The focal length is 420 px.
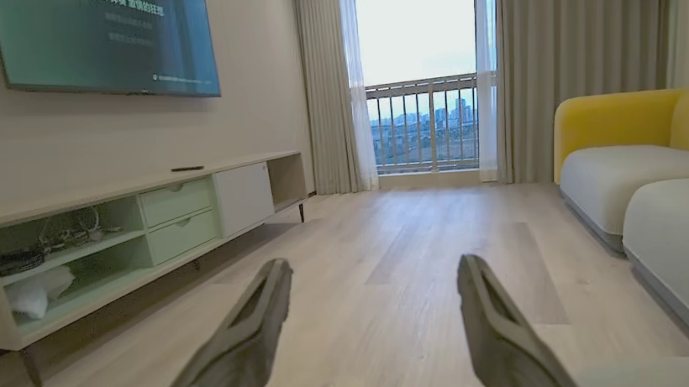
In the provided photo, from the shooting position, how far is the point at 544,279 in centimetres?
149.8

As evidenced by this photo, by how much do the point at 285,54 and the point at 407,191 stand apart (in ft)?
5.23

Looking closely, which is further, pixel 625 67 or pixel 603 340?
pixel 625 67

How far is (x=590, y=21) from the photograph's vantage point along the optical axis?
3276 mm

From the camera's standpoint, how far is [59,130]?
1703 mm

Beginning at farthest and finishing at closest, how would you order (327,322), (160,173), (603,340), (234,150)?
(234,150) > (160,173) > (327,322) > (603,340)

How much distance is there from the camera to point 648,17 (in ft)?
10.22

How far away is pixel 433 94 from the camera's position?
3.88 metres

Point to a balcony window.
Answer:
(422, 66)

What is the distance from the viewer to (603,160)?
1.86m

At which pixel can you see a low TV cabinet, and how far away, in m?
(110, 235), 1.512 m

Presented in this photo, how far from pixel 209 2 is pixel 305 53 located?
49.27 inches

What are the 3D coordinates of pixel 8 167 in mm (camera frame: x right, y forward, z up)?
(-1182, 1515, 91)

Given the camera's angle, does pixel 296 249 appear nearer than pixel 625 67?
Yes

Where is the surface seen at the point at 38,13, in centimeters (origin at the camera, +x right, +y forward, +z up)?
(-112.8, 158.3, 66.6)

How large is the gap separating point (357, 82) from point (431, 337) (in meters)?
3.05

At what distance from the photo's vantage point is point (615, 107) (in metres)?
2.43

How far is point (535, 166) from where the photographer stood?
3.49 m

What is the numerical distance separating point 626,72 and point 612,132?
1166 mm
